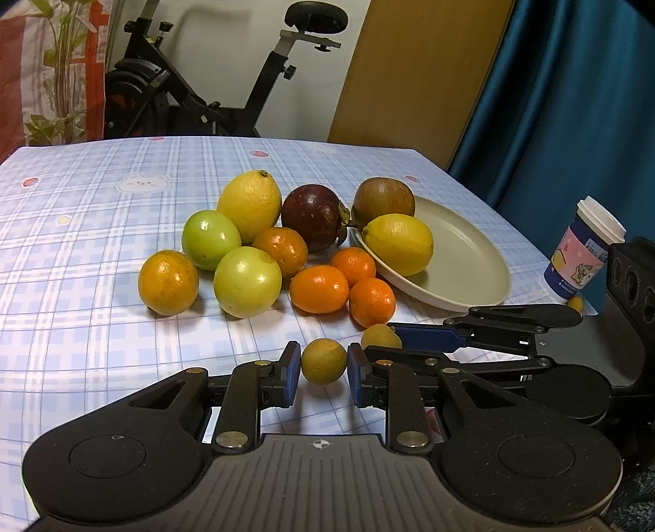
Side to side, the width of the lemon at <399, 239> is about 6 cm.
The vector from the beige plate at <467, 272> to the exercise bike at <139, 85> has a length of 118 cm.
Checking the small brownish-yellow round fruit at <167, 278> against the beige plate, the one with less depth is the small brownish-yellow round fruit.
